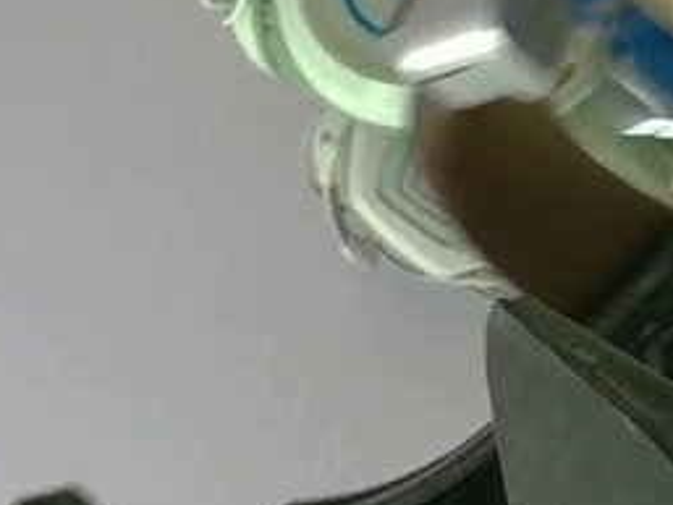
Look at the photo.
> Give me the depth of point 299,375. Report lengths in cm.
75.0 centimetres
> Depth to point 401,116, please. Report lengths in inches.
16.0 inches
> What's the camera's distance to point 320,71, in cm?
40.6 centimetres
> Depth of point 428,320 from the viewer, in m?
0.753 metres
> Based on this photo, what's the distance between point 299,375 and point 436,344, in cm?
9.0 centimetres
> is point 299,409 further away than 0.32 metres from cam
yes
